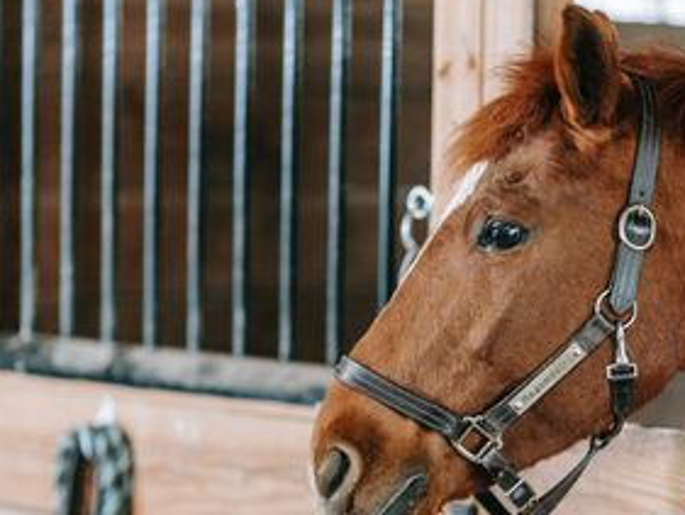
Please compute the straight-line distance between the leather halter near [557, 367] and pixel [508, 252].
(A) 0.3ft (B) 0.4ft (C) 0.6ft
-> (B) 0.4ft
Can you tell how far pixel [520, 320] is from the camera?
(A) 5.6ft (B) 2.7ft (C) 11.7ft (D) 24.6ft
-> (A) 5.6ft
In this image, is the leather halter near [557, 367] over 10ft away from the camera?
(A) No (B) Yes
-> (A) No
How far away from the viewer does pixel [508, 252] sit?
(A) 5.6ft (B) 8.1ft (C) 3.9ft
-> (A) 5.6ft
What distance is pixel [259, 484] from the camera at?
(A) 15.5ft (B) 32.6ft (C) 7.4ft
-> (C) 7.4ft
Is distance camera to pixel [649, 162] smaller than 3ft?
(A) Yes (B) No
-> (B) No
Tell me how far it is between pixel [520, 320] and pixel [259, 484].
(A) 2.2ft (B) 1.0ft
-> (A) 2.2ft
